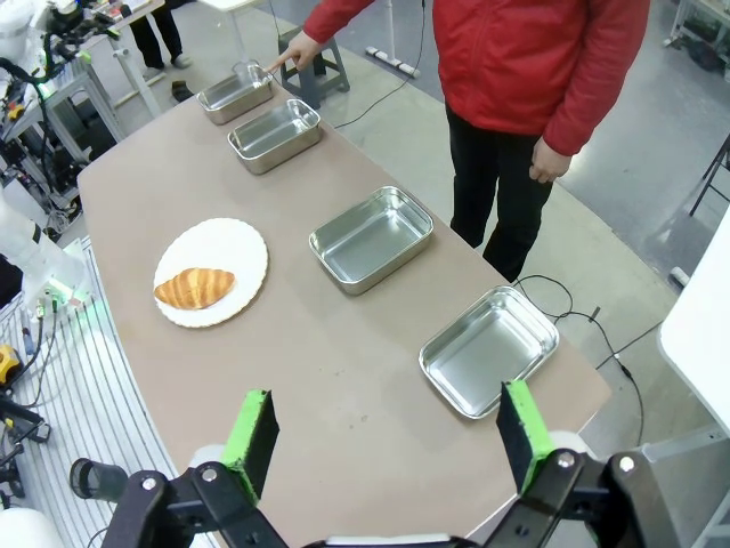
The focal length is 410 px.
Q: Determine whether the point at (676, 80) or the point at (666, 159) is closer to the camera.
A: point at (666, 159)
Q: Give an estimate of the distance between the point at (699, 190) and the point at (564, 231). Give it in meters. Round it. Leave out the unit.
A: 1.0
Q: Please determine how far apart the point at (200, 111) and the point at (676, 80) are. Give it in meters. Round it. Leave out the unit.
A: 3.3
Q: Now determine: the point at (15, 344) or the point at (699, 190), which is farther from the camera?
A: point at (699, 190)
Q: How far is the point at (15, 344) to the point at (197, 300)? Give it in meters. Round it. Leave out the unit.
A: 0.7
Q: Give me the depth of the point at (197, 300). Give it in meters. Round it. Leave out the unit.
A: 0.6
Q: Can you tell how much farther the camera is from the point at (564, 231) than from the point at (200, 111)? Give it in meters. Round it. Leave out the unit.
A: 0.7
